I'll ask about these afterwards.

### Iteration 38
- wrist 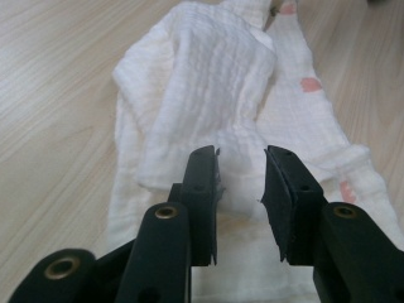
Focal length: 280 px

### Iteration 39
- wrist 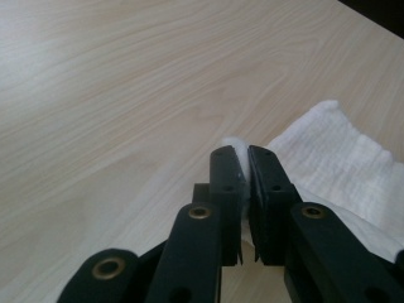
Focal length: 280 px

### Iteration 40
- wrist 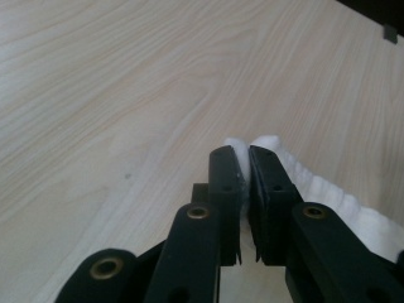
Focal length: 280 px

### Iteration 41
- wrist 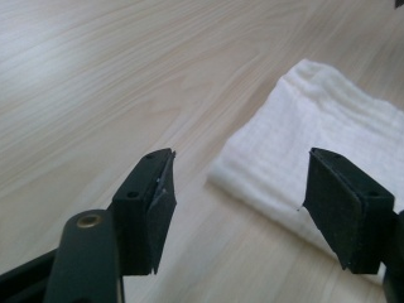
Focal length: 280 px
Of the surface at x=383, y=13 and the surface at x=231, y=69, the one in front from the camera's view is the surface at x=231, y=69.
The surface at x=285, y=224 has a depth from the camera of eighteen centimetres.
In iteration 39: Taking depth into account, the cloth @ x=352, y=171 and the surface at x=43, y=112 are twenty-six centimetres apart.
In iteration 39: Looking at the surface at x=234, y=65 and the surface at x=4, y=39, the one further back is the surface at x=234, y=65.
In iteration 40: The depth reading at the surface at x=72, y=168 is seventeen centimetres.
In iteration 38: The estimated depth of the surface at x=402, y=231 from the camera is fourteen centimetres.
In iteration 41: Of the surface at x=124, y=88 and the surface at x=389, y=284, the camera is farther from the surface at x=124, y=88.
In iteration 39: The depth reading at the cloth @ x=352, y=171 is twenty-four centimetres.
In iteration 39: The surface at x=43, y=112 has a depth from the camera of twenty-one centimetres.
